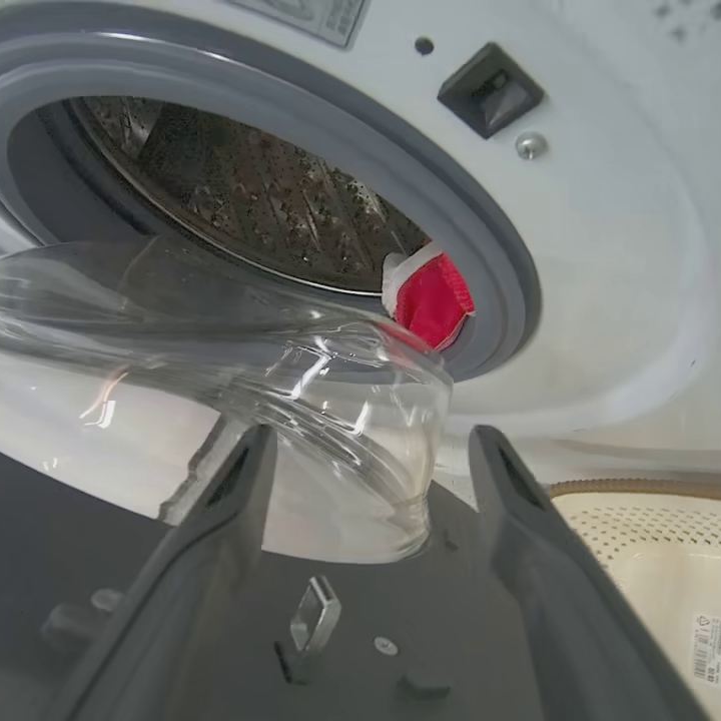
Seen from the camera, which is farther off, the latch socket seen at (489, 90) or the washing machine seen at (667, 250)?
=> The washing machine.
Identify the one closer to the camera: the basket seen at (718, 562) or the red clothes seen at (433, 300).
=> The red clothes.
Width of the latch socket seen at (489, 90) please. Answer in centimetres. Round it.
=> 2 cm.
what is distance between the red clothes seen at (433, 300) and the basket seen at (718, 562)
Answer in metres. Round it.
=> 0.37 m.
